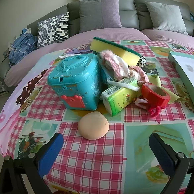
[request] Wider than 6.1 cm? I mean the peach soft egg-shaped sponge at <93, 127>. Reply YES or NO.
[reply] NO.
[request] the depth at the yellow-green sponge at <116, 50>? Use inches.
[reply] 6 in.
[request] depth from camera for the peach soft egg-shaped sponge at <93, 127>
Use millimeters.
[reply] 151 mm.
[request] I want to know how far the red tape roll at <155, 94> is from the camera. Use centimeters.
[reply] 14 cm.
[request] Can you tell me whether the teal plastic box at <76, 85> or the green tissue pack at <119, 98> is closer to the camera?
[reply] The teal plastic box.
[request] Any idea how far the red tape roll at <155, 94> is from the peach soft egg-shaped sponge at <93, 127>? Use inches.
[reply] 4 in.
